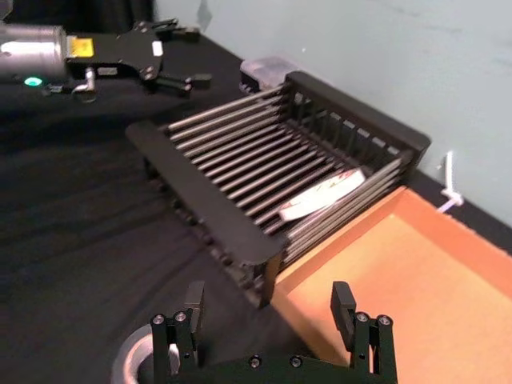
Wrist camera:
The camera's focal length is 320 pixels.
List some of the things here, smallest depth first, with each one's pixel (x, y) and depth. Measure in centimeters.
white plastic object: [325, 194], 28.7 cm
orange box: [446, 290], 31.1 cm
white plastic object: [157, 46], 35.7 cm
white plastic object: [455, 198], 39.3 cm
black dish rack: [228, 169], 41.1 cm
white plastic object: [270, 72], 53.5 cm

